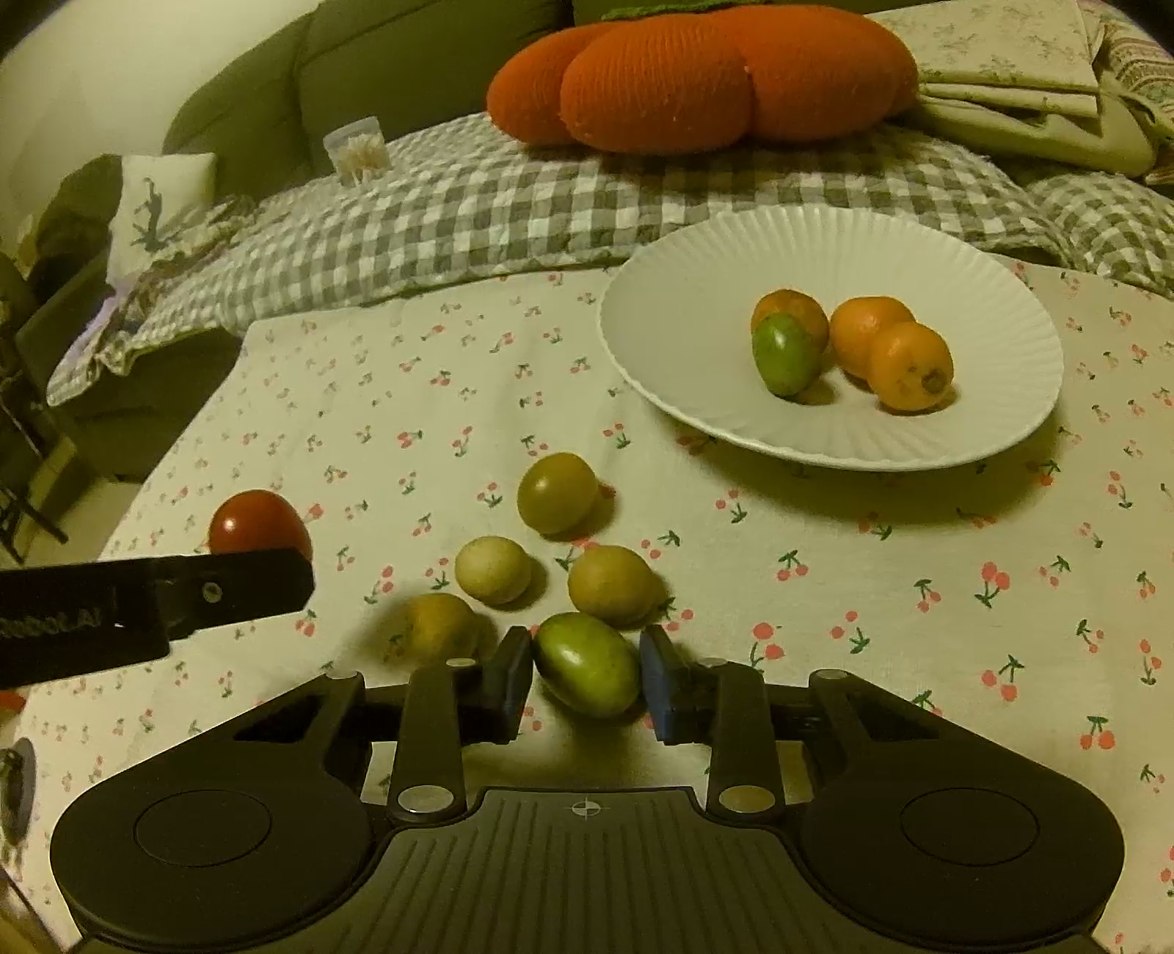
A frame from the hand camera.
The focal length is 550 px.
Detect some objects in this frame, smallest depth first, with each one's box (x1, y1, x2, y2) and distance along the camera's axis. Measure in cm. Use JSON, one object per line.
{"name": "red cherry tomato", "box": [208, 489, 313, 560], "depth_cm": 13.9}
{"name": "yellow-green round fruit", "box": [405, 592, 477, 663], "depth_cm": 17.1}
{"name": "yellow-green round fruit", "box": [567, 545, 659, 627], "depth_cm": 17.1}
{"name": "yellow-green round fruit", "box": [454, 536, 532, 606], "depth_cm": 18.6}
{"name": "yellow-green round fruit", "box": [517, 452, 599, 536], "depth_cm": 20.0}
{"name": "white plate", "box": [599, 205, 1063, 471], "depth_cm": 24.5}
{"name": "orange plush pillow", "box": [487, 5, 917, 155], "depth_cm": 25.8}
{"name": "checkered blanket", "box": [48, 114, 1084, 404], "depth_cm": 36.5}
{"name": "clear plastic container", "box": [323, 117, 390, 186], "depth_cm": 50.1}

